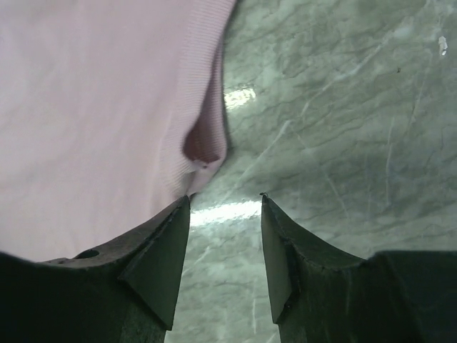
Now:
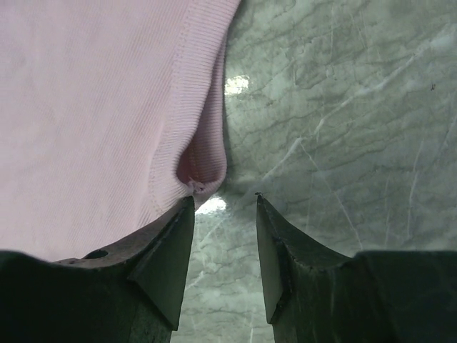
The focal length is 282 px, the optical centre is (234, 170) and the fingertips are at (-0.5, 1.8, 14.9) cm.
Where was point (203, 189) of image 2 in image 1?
[206, 167]
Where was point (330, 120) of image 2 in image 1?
[313, 103]
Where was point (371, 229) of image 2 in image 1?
[355, 199]
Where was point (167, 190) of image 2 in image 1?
[175, 167]
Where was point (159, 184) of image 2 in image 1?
[169, 162]
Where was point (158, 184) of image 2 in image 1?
[168, 162]
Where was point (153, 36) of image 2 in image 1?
[162, 39]
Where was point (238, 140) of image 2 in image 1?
[235, 125]
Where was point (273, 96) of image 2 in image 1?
[264, 85]
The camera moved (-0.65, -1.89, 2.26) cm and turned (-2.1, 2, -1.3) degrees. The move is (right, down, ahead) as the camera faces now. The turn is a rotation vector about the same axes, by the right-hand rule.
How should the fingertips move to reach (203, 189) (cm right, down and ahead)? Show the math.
Same point in image 1: (206, 167)
Lens distortion: small
Corrected for the turn = (206, 167) rotated by (2.1, -2, 1.3) degrees = (196, 156)
Disparity in y = 156 - 189 = -33 px
Pixels from centre = 156 - 170 = -14 px
Depth = (focal length * move down - pixels from centre * move ahead) / disparity = (282 * (-1.89) - (-14) * 2.26) / (-33) = (-532.98 - (-31.64)) / (-33) = -501.34 / (-33) = 15.2 cm
Right of the camera = (x - centre x) * depth / focal length = (203 - 234) * 15.2 / 282 = -1.7 cm
Down from the camera = (y - centre y) * depth / focal length = (189 - 170) * 15.2 / 282 = 1.0 cm
Offset = (right, down, depth) - fingertips = (-1.7, 1.0, 15.2) - (-0.5, 1.8, 14.9) = (-1.2, -0.8, 0.3) cm
If I closed now, would that point be between the fingertips? maybe
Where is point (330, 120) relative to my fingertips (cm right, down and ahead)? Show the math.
Same point in image 1: (313, 103)
Lens distortion: small
Corrected for the turn = (313, 103) rotated by (2.1, -2, 1.3) degrees = (305, 94)
Disparity in y = 94 - 120 = -26 px
Pixels from centre = 94 - 170 = -76 px
Depth = (focal length * move down - pixels from centre * move ahead) / disparity = (282 * (-1.89) - (-76) * 2.26) / (-26) = (-532.98 - (-171.76)) / (-26) = -361.22 / (-26) = 13.9 cm
Right of the camera = (x - centre x) * depth / focal length = (330 - 234) * 13.9 / 282 = 4.7 cm
Down from the camera = (y - centre y) * depth / focal length = (120 - 170) * 13.9 / 282 = -2.5 cm
Offset = (right, down, depth) - fingertips = (4.7, -2.5, 13.9) - (-0.5, 1.8, 14.9) = (5.2, -4.3, -1.0) cm
If I closed now, would that point be between the fingertips? no
